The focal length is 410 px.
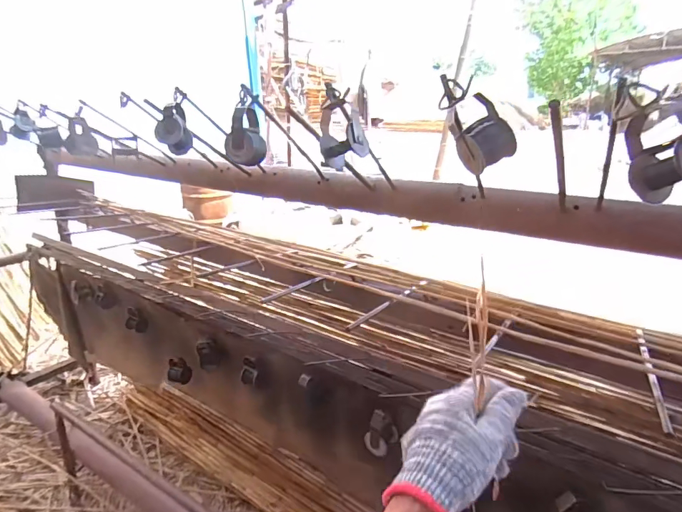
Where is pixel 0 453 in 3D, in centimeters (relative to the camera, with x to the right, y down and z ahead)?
(-111.2, 64.3, 134.0)

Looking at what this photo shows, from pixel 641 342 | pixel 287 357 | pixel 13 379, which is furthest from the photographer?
pixel 13 379

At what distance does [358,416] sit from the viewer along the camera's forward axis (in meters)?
0.825

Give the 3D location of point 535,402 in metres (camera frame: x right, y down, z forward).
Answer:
(0.400, 0.300, 0.843)

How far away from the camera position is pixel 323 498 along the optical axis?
1180 mm

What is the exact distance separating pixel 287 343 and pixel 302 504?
66.8cm

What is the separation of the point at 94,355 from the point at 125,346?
221mm

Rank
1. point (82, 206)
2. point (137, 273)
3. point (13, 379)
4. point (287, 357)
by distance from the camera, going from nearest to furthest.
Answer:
point (287, 357), point (137, 273), point (82, 206), point (13, 379)

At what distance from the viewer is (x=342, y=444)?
3.004ft

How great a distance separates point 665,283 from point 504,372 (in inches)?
37.53

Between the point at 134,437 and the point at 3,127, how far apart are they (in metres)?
1.112

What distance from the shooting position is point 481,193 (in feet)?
2.136

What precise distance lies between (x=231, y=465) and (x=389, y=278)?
1008mm

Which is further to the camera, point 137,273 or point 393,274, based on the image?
point 137,273

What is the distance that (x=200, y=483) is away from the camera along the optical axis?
1.365 meters

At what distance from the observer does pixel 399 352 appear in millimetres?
999

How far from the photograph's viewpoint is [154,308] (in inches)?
44.72

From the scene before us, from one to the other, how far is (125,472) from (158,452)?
321 mm

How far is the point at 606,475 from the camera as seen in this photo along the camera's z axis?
544 mm

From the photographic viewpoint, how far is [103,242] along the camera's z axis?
62.25 inches

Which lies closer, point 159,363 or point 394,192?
point 394,192

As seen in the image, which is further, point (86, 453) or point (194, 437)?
point (194, 437)

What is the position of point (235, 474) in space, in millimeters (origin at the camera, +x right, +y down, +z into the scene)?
(-340, 705, 1326)
